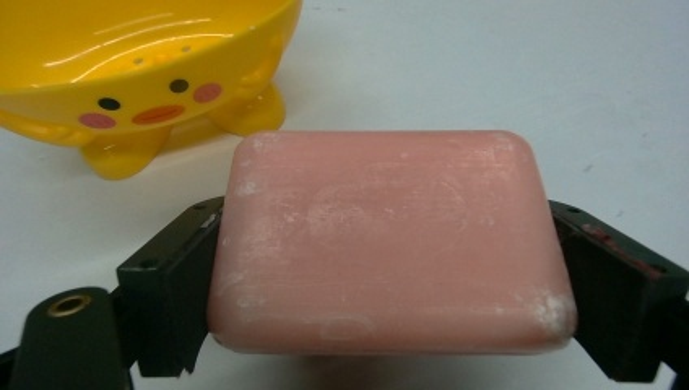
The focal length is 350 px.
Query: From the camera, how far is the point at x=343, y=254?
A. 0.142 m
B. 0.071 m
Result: B. 0.071 m
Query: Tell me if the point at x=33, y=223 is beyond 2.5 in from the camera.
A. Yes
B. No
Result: A. Yes
